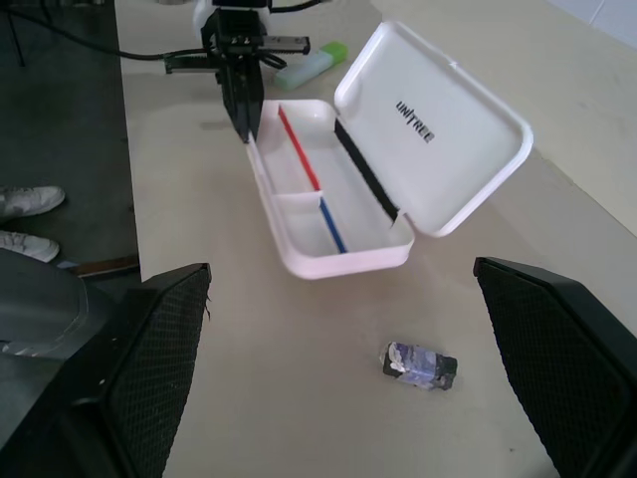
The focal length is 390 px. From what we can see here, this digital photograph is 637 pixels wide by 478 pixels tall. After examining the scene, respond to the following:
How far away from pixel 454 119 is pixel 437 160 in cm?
2.8

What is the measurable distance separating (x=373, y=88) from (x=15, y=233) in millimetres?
1132

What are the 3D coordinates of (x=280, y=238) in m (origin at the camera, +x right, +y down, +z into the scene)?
(-0.021, 0.000, 0.255)

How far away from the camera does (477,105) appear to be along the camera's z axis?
0.806 feet

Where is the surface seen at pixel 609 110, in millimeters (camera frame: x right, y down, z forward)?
(359, -156, 465)

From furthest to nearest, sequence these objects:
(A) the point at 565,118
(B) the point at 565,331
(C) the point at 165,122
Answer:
1. (A) the point at 565,118
2. (C) the point at 165,122
3. (B) the point at 565,331

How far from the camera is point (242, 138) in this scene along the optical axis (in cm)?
32.4

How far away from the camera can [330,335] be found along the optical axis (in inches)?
9.72

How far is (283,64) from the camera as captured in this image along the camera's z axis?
0.38 meters

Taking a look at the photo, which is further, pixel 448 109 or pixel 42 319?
pixel 42 319

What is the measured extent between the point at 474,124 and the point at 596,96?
1.195ft

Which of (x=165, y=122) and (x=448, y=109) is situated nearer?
(x=448, y=109)

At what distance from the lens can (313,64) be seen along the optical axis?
1.436ft

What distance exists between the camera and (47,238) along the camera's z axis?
3.623 ft

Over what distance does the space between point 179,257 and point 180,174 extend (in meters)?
0.08

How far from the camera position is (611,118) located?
0.45 metres

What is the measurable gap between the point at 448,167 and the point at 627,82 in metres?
0.45

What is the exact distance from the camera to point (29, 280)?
1.290 feet

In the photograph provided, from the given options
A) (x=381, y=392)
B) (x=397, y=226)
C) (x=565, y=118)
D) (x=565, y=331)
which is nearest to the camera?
(x=565, y=331)

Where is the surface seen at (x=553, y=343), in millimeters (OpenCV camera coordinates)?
(44, 19, 70)

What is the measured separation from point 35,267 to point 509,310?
1.529 ft

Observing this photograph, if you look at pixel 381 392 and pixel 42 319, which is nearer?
pixel 381 392

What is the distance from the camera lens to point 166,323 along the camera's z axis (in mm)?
73
